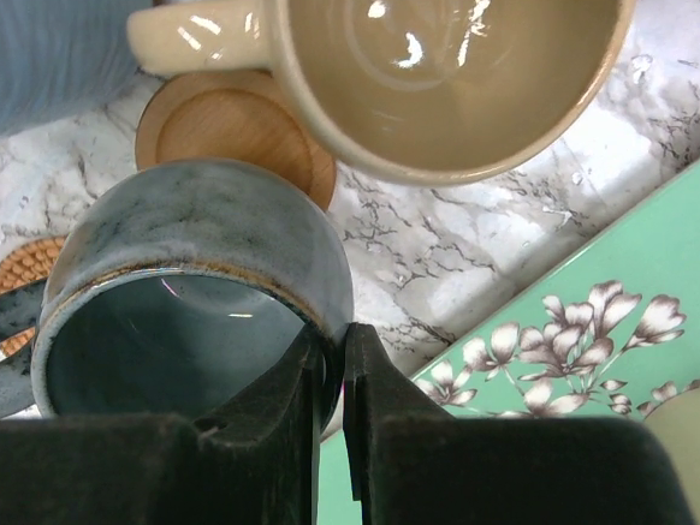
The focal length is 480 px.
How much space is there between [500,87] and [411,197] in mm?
77

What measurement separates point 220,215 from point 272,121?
101mm

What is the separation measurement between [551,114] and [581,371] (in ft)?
0.639

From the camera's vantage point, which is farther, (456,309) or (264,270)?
(456,309)

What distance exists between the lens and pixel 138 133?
211 millimetres

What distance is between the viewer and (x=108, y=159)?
220mm

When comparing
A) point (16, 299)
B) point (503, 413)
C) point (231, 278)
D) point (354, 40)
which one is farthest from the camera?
point (503, 413)

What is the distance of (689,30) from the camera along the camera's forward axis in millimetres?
198

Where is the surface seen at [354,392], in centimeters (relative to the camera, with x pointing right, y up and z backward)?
(0.1, -2.5, -9.0)

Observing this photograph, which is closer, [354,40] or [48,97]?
[48,97]

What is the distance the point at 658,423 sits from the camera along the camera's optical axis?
0.277m

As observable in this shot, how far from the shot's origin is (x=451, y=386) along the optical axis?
27.5 centimetres

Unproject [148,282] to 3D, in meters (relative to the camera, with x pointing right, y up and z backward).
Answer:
(-0.070, -0.007, -0.166)

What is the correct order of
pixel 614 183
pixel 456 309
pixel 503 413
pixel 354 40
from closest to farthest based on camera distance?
pixel 354 40
pixel 614 183
pixel 456 309
pixel 503 413

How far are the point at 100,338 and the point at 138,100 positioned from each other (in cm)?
11.4

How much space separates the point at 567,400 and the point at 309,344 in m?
0.222

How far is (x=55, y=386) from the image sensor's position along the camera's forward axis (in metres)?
0.125

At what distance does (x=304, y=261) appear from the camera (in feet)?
0.415

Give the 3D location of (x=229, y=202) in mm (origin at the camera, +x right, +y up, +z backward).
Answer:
(-31, 16, -124)

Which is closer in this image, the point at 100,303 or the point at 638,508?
the point at 638,508

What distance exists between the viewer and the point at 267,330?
0.587ft

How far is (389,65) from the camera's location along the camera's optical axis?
19.7 centimetres
